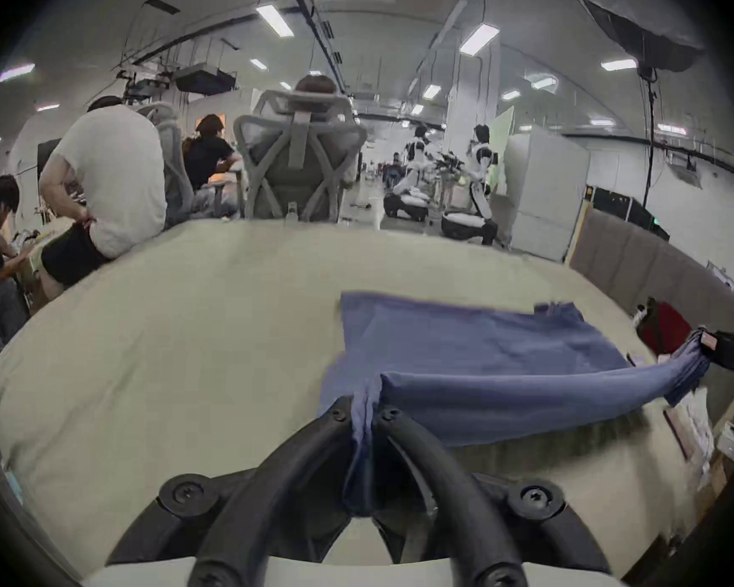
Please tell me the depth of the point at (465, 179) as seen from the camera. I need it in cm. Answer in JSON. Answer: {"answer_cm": 270.7}
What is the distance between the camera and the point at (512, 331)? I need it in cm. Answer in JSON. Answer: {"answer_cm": 40.6}
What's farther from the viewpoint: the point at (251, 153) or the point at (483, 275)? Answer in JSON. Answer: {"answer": "point at (251, 153)"}
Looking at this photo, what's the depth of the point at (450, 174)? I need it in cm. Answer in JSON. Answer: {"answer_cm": 323.7}
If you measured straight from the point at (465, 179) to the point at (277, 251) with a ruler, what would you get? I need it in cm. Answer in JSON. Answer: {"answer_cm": 289.6}
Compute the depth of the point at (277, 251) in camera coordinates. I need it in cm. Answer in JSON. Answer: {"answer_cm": 64.1}
